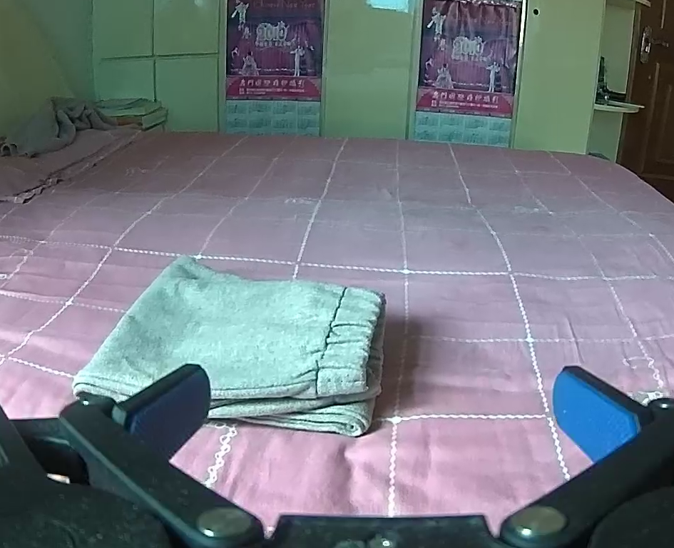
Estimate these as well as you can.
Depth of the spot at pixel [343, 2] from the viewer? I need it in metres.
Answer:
I'd estimate 1.82 m.
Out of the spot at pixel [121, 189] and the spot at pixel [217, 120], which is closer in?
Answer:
The spot at pixel [121, 189] is closest.
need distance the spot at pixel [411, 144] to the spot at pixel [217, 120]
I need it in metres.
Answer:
That's roughly 0.94 m.
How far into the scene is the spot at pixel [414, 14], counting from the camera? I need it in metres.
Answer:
That's 1.82 m.
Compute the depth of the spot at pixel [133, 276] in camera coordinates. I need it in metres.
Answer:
The depth is 0.74 m.
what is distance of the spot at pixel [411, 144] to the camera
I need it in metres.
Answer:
It's about 1.48 m away.
